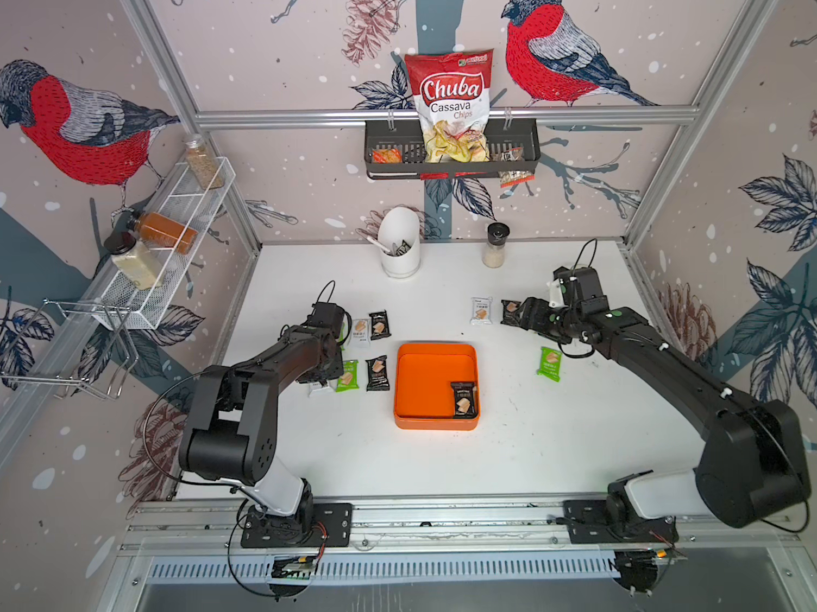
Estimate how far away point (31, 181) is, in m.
0.59
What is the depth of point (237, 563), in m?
0.71
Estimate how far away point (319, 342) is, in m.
0.67
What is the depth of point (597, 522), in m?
0.74
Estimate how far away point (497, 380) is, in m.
0.93
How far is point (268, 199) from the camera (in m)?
1.16
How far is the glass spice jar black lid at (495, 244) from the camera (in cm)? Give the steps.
Endpoints: (491, 267), (499, 222)
True span ≈ 13.5 cm
Span in pixels = √((499 − 491)² + (267 − 222)²) = 46 px
Focal length ≈ 390 px
Distance from the camera = focal length × true span / span in pixels = 390 × 13.5 / 46 = 114.5 cm
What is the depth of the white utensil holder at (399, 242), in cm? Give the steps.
Endpoints: (399, 206), (399, 277)
True span ≈ 19.6 cm
Span in pixels = 277 − 206 = 71 px
Distance from the camera = focal length × true span / span in pixels = 390 × 19.6 / 71 = 107.7 cm
